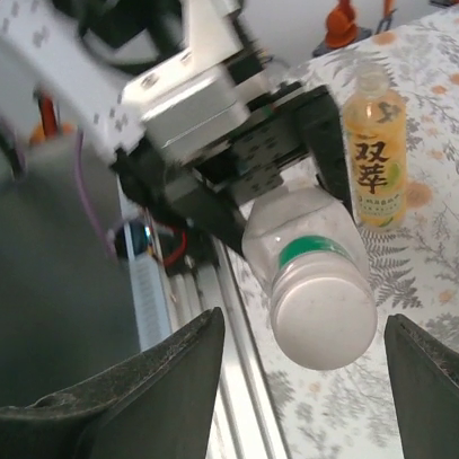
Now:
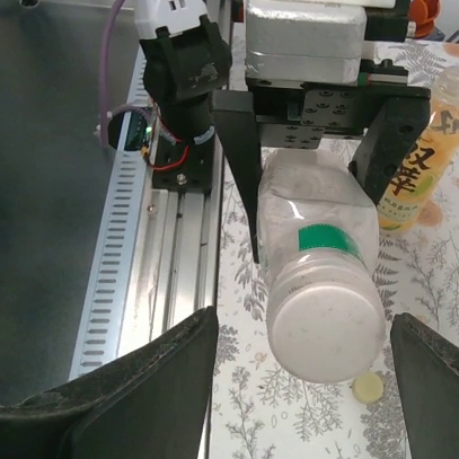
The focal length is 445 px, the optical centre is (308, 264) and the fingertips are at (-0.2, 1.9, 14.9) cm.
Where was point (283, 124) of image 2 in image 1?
[240, 180]
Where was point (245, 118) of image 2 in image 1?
[197, 196]
